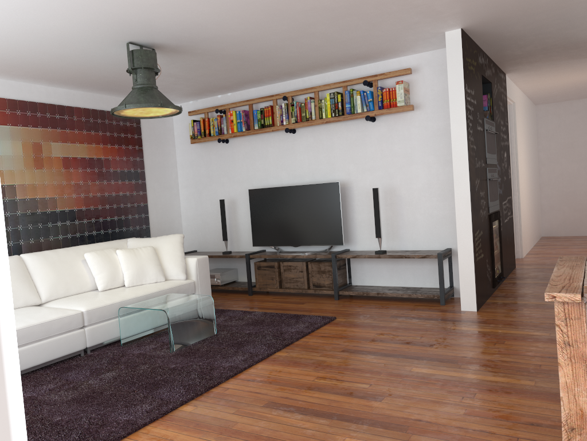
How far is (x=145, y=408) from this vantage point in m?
2.90

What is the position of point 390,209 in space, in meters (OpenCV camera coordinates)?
(1.05, -0.11, 5.49)

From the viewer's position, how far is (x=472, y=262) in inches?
180

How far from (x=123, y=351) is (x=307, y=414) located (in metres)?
1.98

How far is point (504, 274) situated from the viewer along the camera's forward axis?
5.90 m

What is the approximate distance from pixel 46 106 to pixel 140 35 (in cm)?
197

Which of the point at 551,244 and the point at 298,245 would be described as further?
the point at 551,244

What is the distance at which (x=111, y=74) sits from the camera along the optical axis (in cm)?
511

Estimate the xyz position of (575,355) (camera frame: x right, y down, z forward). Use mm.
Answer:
(1064, 507, 1919)

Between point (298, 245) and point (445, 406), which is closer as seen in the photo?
point (445, 406)

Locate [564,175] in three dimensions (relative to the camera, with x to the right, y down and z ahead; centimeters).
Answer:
(508, -84, 952)

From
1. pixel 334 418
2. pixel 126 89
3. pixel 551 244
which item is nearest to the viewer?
pixel 334 418

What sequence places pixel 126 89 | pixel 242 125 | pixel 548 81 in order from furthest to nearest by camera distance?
1. pixel 548 81
2. pixel 242 125
3. pixel 126 89

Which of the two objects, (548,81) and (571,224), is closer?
(548,81)

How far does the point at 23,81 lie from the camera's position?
514 centimetres

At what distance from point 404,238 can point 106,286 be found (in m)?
3.03

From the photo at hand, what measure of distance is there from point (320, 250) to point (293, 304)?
83cm

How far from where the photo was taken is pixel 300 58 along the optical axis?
16.6 feet

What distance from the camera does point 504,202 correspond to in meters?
6.05

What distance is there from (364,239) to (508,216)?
1.97m

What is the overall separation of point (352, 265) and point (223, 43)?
9.11ft

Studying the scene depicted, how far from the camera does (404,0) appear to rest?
3682mm

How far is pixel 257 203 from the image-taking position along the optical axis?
6141mm
